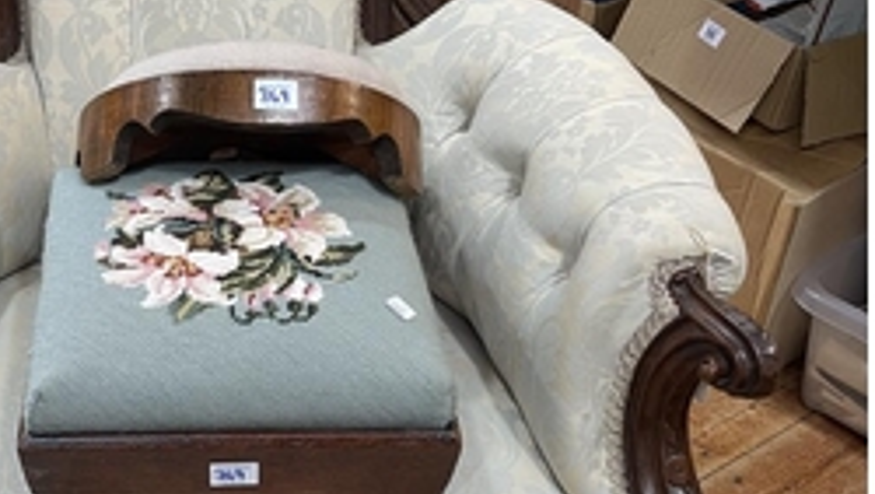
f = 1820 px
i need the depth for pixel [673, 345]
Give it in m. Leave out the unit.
1.2

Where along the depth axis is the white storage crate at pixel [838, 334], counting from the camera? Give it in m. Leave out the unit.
1.7

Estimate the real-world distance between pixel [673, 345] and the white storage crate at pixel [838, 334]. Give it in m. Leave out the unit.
0.6

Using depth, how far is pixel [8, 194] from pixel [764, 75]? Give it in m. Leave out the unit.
0.8

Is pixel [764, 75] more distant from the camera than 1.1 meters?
Yes

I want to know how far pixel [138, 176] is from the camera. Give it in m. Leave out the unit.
1.3

